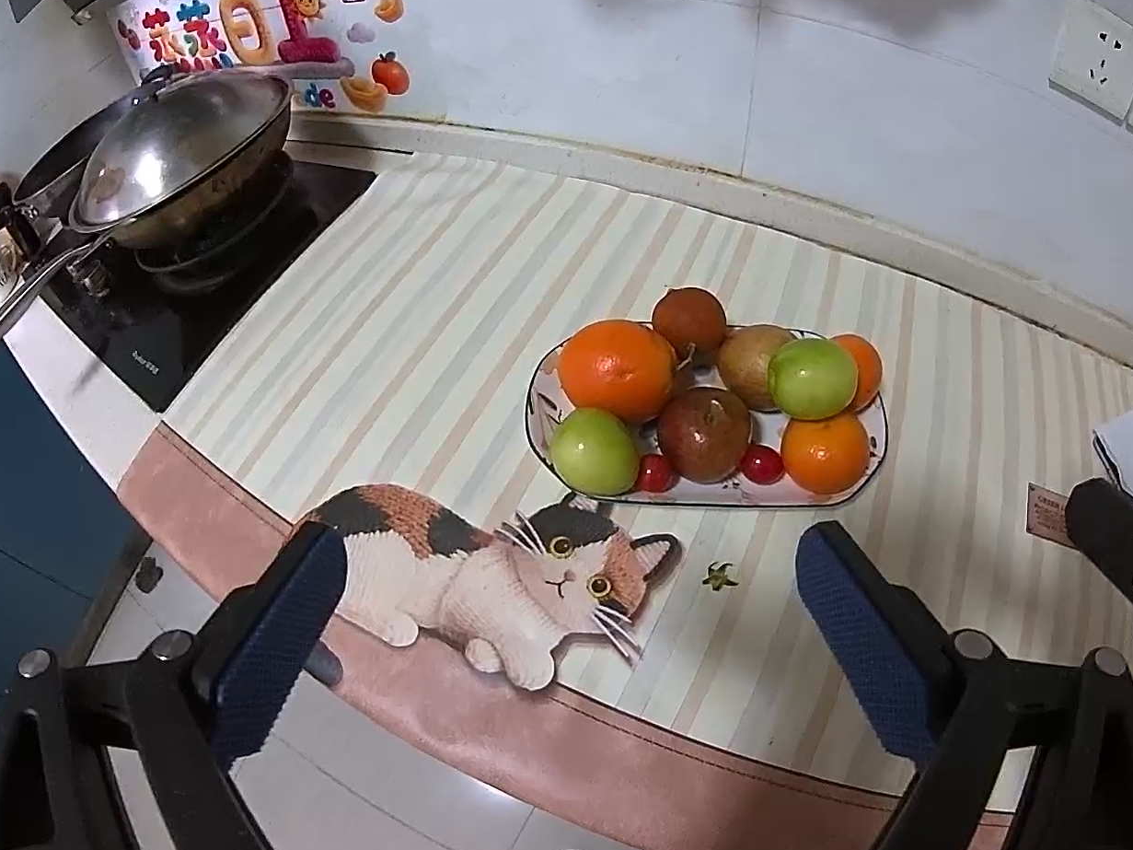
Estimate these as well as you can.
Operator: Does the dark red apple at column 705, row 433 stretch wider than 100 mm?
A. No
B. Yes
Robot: A. No
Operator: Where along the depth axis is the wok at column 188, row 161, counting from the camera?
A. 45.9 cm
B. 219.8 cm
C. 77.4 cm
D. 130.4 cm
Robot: A. 45.9 cm
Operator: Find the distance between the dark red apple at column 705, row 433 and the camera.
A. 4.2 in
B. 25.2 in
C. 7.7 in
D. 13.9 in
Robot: D. 13.9 in
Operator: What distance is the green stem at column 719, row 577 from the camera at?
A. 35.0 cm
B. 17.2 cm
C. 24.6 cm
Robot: A. 35.0 cm
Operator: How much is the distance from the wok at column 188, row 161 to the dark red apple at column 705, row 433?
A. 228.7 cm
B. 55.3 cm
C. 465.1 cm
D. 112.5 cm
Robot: B. 55.3 cm
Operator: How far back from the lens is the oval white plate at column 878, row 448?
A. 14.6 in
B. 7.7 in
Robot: A. 14.6 in
